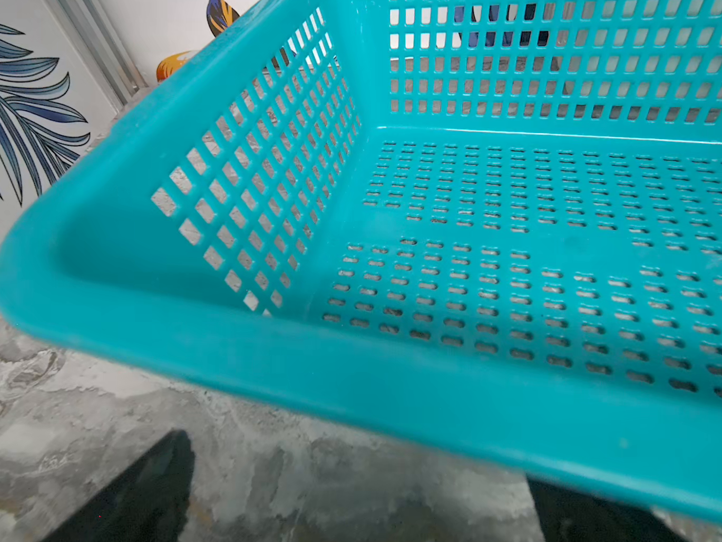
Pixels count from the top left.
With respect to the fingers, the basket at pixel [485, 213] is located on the right.
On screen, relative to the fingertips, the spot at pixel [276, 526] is lower.
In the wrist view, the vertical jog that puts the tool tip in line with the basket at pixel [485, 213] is 1.2 cm up.
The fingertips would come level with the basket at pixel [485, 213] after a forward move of 13.4 cm.
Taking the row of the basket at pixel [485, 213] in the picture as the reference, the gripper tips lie below it.
